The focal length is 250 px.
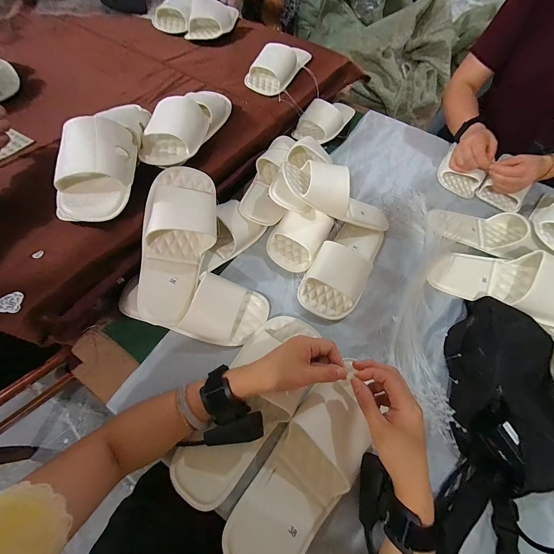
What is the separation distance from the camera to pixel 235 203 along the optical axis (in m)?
0.50

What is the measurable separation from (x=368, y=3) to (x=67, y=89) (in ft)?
6.72

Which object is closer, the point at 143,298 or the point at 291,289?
the point at 143,298

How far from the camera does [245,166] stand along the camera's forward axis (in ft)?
1.82

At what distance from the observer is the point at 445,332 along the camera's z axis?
43.7cm

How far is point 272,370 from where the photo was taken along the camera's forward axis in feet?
0.98

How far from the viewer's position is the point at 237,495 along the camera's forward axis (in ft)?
1.04

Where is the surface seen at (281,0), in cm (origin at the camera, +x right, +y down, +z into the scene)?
(1.7, -102.3, 93.2)

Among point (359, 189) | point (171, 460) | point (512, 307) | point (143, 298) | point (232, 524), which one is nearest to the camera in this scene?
point (232, 524)

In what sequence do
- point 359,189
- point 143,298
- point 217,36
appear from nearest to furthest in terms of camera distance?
point 143,298 → point 359,189 → point 217,36

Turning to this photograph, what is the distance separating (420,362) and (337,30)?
6.625ft

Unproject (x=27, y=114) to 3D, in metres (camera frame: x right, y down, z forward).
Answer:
(-0.457, -0.298, 0.462)

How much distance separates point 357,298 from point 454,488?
28.3 centimetres

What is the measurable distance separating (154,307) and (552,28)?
1.07m

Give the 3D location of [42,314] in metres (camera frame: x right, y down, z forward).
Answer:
(-0.300, 0.048, 0.322)

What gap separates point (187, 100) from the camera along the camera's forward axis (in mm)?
423

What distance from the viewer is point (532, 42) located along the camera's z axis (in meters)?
0.63

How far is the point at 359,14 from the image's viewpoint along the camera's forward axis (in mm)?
1657

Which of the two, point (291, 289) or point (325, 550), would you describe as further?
point (291, 289)

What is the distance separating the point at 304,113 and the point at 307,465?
2.415 feet

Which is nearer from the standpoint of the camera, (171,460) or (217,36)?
(171,460)

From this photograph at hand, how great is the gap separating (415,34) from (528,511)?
1870 millimetres

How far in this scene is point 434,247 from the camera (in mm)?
502
